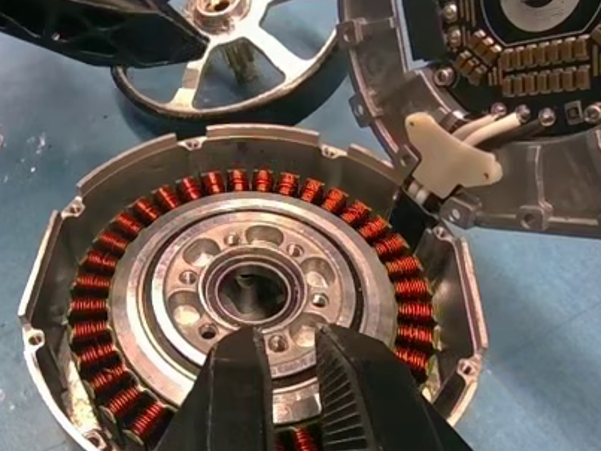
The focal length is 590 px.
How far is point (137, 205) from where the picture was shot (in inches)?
5.53

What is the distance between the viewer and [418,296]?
13.2 cm

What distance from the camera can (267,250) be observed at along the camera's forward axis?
0.439ft

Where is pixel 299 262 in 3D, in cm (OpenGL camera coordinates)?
(0.0, -0.8, -13.3)

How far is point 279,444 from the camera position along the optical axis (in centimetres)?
10.2

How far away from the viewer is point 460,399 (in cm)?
11.2

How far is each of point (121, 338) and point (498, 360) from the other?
9.5 centimetres

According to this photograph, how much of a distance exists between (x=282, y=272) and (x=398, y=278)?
26 millimetres

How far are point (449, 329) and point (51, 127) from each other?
14.4cm

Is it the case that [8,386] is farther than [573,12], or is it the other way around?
[8,386]

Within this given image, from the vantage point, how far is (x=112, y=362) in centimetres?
11.5

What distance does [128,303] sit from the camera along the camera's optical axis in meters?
0.121

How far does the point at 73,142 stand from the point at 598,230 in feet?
0.499

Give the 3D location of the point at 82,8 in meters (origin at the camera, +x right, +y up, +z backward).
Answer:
(-0.051, 0.051, -0.139)

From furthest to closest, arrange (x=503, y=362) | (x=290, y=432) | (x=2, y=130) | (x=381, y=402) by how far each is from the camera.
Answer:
(x=2, y=130) → (x=503, y=362) → (x=290, y=432) → (x=381, y=402)

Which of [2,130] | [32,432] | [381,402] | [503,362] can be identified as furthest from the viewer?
[2,130]

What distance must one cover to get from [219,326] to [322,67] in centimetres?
9.5

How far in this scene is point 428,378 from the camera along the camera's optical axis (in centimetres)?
12.4

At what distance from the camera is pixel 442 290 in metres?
0.136

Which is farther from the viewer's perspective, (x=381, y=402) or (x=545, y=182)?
(x=545, y=182)

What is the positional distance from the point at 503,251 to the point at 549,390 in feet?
0.141

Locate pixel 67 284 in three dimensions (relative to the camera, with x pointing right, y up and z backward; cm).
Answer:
(-5.1, -1.3, -12.6)

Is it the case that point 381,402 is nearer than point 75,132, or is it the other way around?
point 381,402
